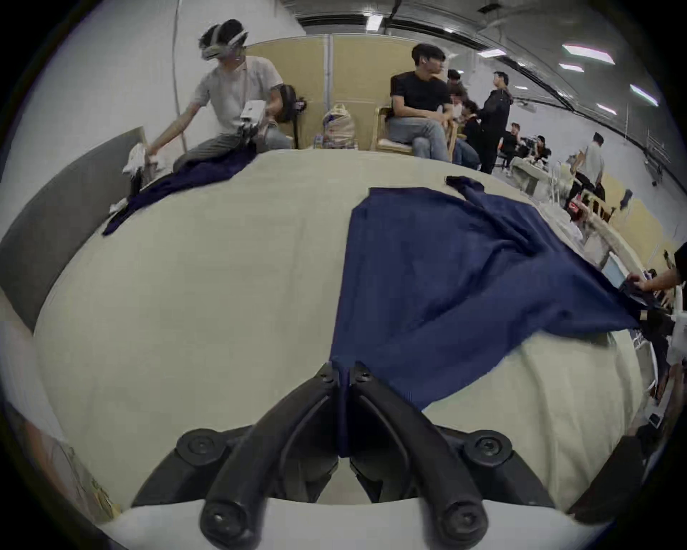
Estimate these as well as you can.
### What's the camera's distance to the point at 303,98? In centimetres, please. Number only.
125.7

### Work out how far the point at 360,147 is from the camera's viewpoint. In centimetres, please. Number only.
156.8

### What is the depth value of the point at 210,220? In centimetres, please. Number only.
34.1

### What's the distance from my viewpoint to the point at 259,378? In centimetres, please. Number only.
15.6

